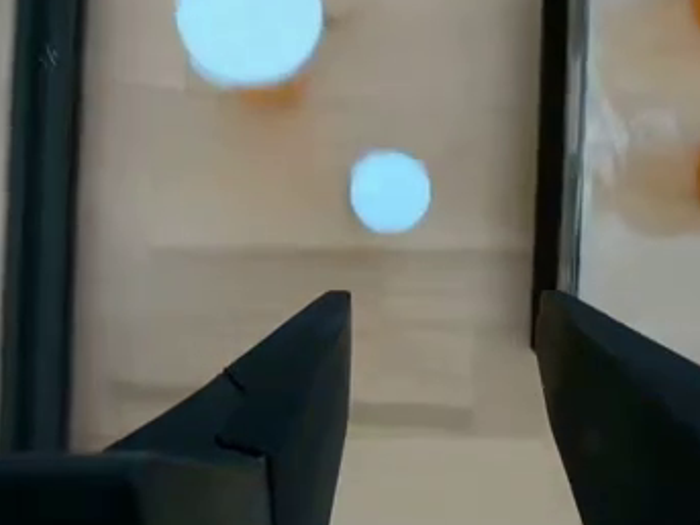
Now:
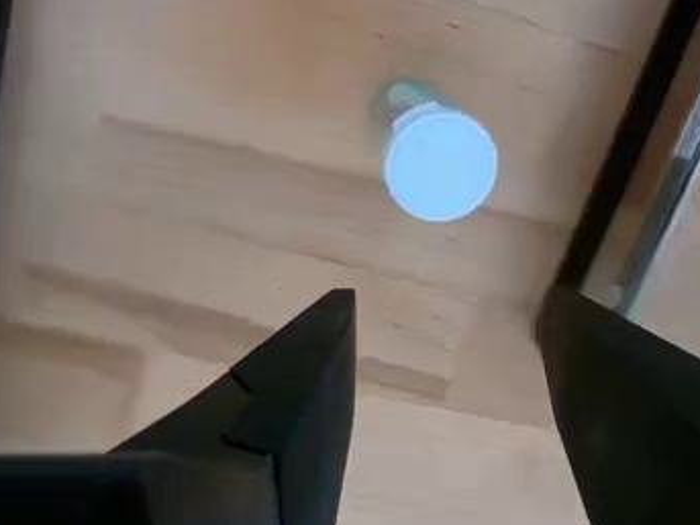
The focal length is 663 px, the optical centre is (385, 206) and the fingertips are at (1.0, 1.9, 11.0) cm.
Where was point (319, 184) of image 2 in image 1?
[324, 263]
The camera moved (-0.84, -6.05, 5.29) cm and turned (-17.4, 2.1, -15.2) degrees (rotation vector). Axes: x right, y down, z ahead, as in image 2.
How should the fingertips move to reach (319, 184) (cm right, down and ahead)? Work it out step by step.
Match in image 1: (324, 263)
Lens distortion: small
With the camera's turn undone = (324, 263) rotated by (17.4, -2.1, 15.2) degrees = (312, 39)
Parallax in y = 39 − 184 = -145 px
Pixels from centre = 39 − 206 = -167 px
Depth = (focal length × move down − pixels from centre × move ahead) ÷ parallax = (663 × (-6.05) − (-167) × 5.29) ÷ (-145) = (-4011.15 − (-883.43)) ÷ (-145) = -3127.72 ÷ (-145) = 21.6 cm
Right of the camera = (x − centre x) × depth ÷ focal length = (319 − 385) × 21.6 ÷ 663 = -2.2 cm
Down from the camera = (y − centre y) × depth ÷ focal length = (184 − 206) × 21.6 ÷ 663 = -0.7 cm
From the fingertips = (right, down, depth) − fingertips = (-2.2, -0.7, 21.6) − (1.0, 1.9, 11.0) = (-3.2, -2.6, 10.6) cm
Would closing now pinch that exact spot? no
